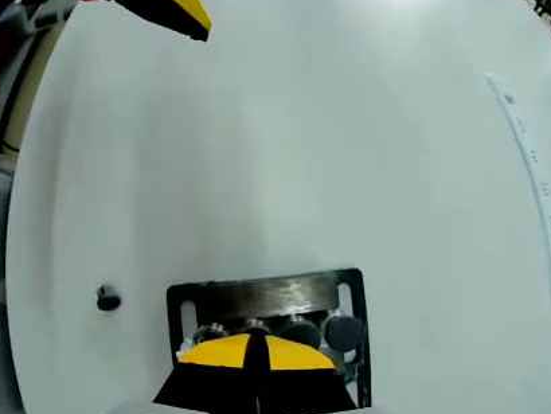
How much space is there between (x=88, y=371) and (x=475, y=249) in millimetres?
339

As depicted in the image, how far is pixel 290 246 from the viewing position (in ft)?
0.654

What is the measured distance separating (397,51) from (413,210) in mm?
185

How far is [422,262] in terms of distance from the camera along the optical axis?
0.664 feet

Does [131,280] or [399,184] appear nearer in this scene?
[131,280]

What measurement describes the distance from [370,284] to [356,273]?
0.016m

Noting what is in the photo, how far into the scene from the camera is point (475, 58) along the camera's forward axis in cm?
28.5

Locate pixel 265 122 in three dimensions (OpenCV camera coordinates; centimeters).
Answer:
(-0.8, -6.8, 22.6)

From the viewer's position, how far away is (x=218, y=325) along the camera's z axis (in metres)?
0.139

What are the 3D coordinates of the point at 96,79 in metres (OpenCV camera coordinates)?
(-0.184, -0.133, 0.232)

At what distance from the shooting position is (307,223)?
0.205 m

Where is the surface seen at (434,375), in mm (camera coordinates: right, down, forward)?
(134, 137, 177)

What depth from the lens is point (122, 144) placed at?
213 mm

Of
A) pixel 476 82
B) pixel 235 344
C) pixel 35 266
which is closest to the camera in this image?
pixel 235 344

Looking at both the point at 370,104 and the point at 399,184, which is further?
the point at 370,104

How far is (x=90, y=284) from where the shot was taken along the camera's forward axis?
17.9cm

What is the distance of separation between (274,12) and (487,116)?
274 millimetres

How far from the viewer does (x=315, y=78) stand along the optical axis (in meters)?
0.243

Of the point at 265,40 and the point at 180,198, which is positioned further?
the point at 265,40

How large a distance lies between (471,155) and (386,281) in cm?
16.1

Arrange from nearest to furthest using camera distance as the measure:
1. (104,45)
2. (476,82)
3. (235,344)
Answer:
1. (235,344)
2. (104,45)
3. (476,82)

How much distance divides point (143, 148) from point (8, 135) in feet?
4.774

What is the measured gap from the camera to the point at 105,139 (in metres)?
0.213
